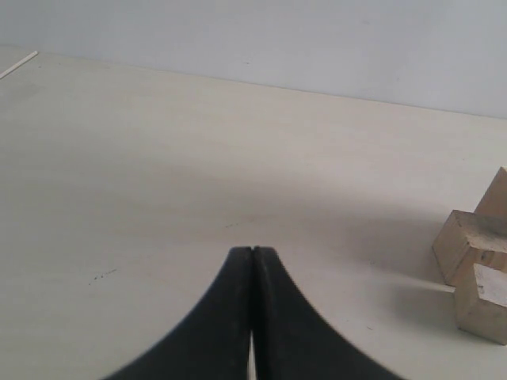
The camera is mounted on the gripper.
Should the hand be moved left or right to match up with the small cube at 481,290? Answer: right
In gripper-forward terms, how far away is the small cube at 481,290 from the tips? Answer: about 14.9 cm
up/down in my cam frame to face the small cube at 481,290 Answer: down
